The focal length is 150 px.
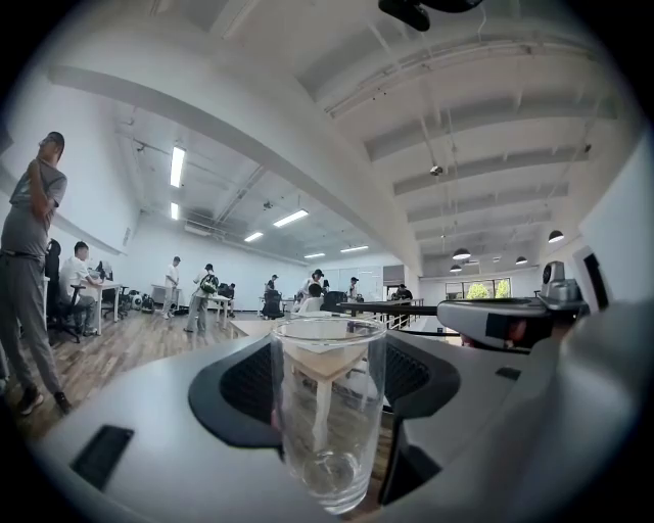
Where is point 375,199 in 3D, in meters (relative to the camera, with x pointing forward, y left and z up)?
(2.594, -0.900, 1.043)

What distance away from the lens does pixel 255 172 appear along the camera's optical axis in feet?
8.98

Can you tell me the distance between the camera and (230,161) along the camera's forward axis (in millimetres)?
2531

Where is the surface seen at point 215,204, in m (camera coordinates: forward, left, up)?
(4.006, 3.346, 1.625)

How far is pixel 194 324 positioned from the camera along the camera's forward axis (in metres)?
2.70

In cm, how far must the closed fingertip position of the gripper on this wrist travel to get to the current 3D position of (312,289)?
218.4

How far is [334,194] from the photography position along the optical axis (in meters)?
1.63

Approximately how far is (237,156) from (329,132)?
192.3cm

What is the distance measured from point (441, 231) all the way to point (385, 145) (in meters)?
4.55

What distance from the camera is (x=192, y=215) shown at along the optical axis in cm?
432.2

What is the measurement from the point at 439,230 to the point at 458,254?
2.14 metres

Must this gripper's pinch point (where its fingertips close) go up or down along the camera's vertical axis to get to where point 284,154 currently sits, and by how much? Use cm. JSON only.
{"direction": "up", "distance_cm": 91.7}

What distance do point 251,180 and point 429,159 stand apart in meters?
3.86

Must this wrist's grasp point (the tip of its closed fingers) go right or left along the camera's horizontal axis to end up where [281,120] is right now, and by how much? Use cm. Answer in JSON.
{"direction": "left", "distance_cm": 40.6}

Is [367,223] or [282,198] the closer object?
[367,223]

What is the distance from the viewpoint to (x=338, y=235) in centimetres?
659.4

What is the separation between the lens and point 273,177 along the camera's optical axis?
3275mm

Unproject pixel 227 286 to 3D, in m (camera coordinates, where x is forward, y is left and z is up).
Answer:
(5.196, 3.655, -1.071)

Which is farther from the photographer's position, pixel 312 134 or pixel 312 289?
pixel 312 289

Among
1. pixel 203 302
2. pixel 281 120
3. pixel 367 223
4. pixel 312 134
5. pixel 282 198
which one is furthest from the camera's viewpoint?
pixel 282 198

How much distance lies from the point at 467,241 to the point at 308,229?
697.1 centimetres

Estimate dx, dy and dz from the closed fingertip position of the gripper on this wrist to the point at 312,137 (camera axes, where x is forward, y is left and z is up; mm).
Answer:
(1310, 146, 1357)

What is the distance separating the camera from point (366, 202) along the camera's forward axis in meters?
2.25

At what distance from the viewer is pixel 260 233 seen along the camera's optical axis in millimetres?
4750

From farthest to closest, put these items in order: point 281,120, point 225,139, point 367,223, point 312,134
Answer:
point 367,223 → point 312,134 → point 281,120 → point 225,139

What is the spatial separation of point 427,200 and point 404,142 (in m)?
2.36

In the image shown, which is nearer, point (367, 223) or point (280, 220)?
point (367, 223)
